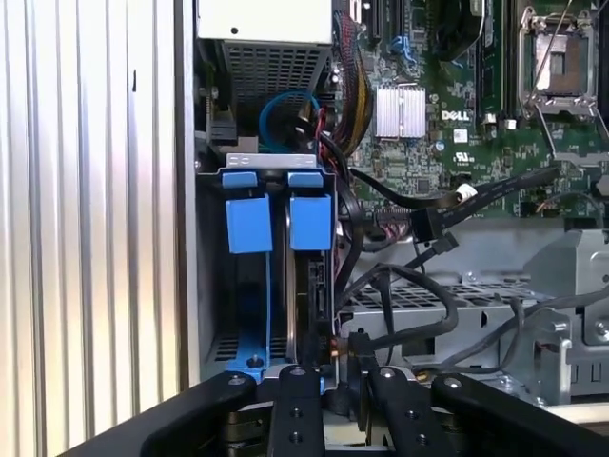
| 3D dist the disk @ (313, 224) to the point at (186, 63) | 3.7 in |
| distance from camera to the disk @ (313, 224) | 7.4 in |
| deeper of the point at (478, 281) and the point at (186, 63) | the point at (478, 281) |
| viewer distance to the point at (550, 403) | 8.2 in |
